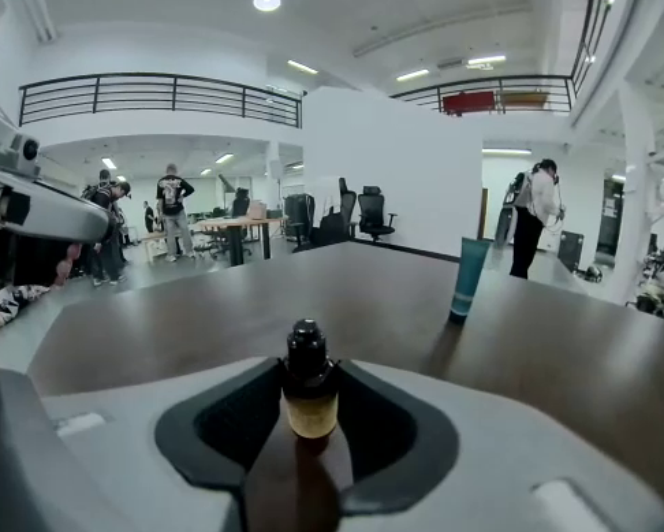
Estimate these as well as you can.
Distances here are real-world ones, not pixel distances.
**Estimate the distance that separates the point at (272, 441) and the point at (141, 181). Answer in a sentence.**
In the real scene, the point at (272, 441) and the point at (141, 181) are separated by 827.0 centimetres, point to point.

**The point at (414, 348) nearer to the lens than the point at (141, 181)? (Y/N)**
Y.

**I want to know how far the point at (191, 356) is from the camera. Answer in a sentence.**
Seen from the camera, the point at (191, 356) lies at a depth of 17.5 centimetres.

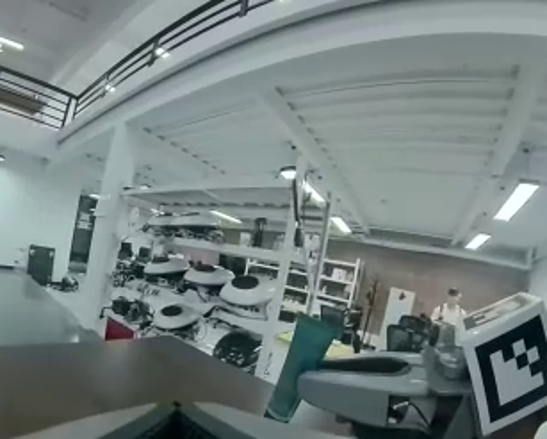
**Estimate the distance that separates the point at (138, 318) and the point at (189, 43). Answer in a sentence.**
In the real scene, the point at (138, 318) and the point at (189, 43) are separated by 242.6 centimetres, point to point.

**The point at (41, 168) nearer to the lens than the point at (170, 72)? (Y/N)**
N.

**I want to know how far the point at (170, 277) is from the camera. Answer in a sentence.**
Seen from the camera, the point at (170, 277) lies at a depth of 203.8 centimetres.

